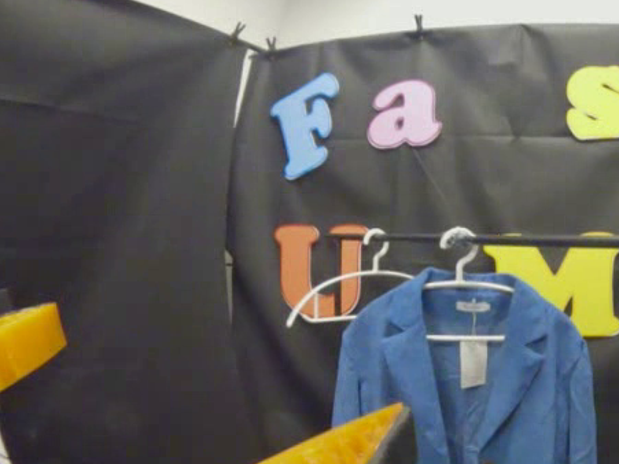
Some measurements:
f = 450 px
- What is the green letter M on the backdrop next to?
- The M is yellow, not green; it's beside the jacket.
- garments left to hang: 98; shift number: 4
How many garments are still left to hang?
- There are 98 garments left to hang.
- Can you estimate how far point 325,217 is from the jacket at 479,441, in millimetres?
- About 848 mm
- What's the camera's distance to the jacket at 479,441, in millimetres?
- About 629 mm
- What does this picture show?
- Clothing and an empty hanger hang on a dark rail in front of black sheeting decorated with large colorful letters, with parts of an orange-yellow gripper at the edge of the view.
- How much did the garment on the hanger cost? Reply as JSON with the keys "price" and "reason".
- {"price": null, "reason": "The photo doesn't show what the garment cost."}
